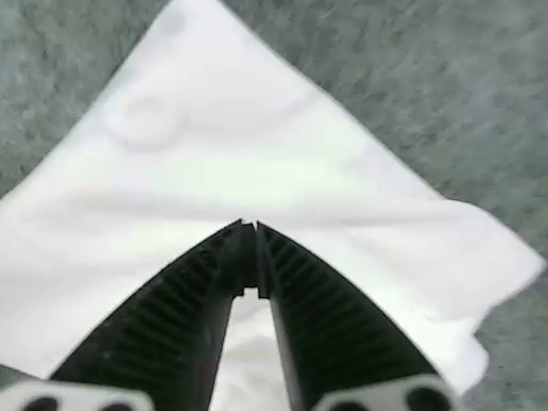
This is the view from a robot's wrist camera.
- As seen in the photo, which lies farther from the camera: the point at (321,285) or the point at (367,116)?
- the point at (367,116)
- How far apart, point to point, are the white shirt @ (199,148) and the point at (95,195)? [centimetres]
- 4.3 cm
- what is distance of the white shirt @ (199,148) to the camera
[centimetres]
- 18.1 cm
